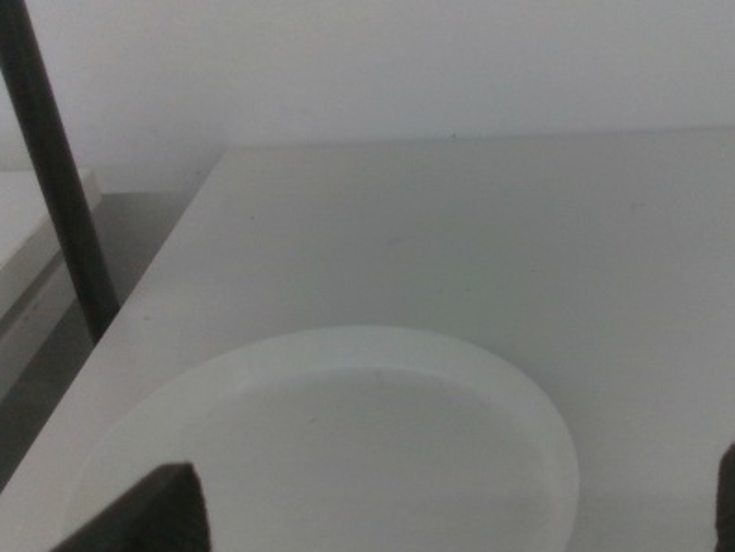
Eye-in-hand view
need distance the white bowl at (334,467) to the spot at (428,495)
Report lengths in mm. The distance is about 42 millimetres.
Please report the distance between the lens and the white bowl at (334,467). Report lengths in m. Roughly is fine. I'd estimate 0.34 metres.
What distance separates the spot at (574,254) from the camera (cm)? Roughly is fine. Close to 47 centimetres.
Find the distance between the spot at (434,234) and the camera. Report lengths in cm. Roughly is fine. 51 centimetres or so.
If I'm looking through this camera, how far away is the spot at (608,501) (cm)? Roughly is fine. Roughly 31 centimetres from the viewpoint.
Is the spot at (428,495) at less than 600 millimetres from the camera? yes
